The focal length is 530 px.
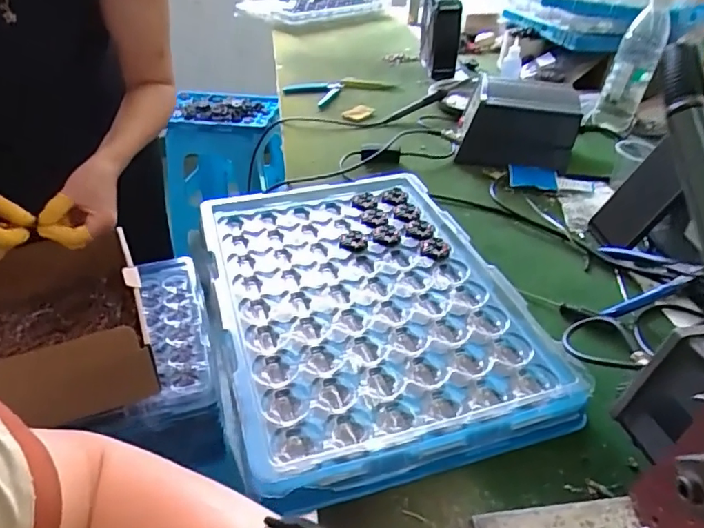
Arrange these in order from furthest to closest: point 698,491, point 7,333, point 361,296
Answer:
point 7,333 > point 361,296 > point 698,491

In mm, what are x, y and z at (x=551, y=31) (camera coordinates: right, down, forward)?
(422, -492, 1117)

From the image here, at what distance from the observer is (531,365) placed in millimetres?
450

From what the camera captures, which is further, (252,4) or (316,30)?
(252,4)

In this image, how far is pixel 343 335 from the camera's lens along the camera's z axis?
1.553 feet

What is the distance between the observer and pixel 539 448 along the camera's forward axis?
0.416 m

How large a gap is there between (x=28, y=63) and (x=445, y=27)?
2.581ft

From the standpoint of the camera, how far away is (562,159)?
794 millimetres

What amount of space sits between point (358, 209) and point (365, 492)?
1.149 feet

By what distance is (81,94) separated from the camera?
844 mm

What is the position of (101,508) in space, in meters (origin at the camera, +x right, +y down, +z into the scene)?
(-0.139, 0.136, 0.294)

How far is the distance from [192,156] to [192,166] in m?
0.037

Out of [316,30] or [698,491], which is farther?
[316,30]

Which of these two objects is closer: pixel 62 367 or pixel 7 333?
pixel 62 367

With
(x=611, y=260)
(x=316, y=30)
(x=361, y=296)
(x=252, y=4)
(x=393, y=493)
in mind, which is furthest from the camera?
(x=252, y=4)

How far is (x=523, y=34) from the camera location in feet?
3.764

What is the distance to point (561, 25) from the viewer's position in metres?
1.051

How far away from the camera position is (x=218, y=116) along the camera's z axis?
168.2 cm

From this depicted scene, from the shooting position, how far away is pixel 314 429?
1.297ft

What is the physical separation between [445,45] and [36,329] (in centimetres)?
95.0

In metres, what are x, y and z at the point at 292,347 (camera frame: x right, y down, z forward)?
(-0.052, 0.073, 0.460)

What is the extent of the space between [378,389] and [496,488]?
0.373 feet

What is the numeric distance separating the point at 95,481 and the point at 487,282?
1.229ft
